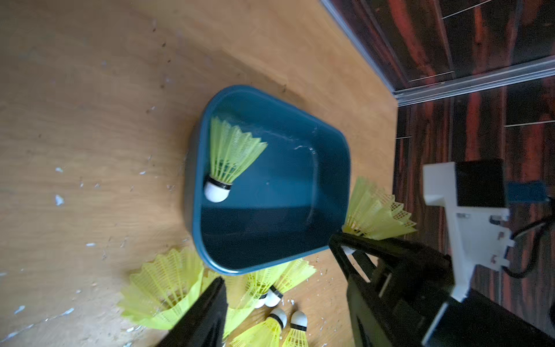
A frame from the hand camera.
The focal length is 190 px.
In the image from the wrist camera, what shift lines the gripper up on the shuttlecock seen at 236,148? Reply in plain English.
The end effector points straight at the shuttlecock seen at 236,148 after shifting 4.6 cm left and 2.1 cm up.
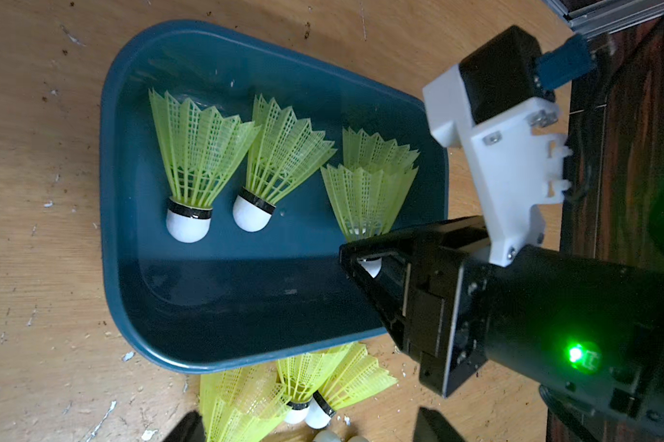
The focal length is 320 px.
In the image from the wrist camera, what shift lines the gripper up on the shuttlecock seen at 205,143? Reply in plain English.
The end effector points straight at the shuttlecock seen at 205,143 after shifting 5.3 cm left and 5.2 cm up.
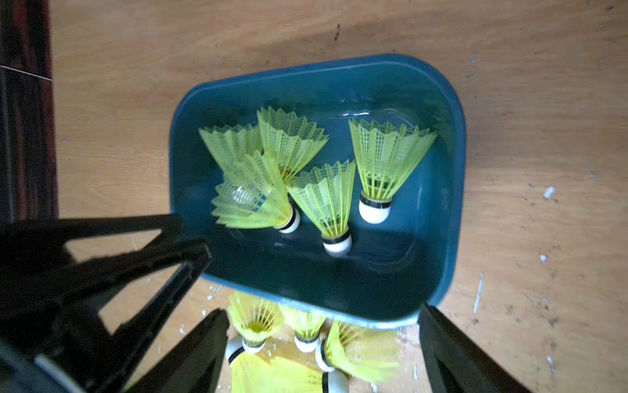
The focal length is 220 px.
In the image from the wrist camera, what shift lines the gripper up on the shuttlecock seen at 391,149? Reply in plain English.
The end effector points straight at the shuttlecock seen at 391,149 after shifting 5.0 cm right and 4.7 cm up.
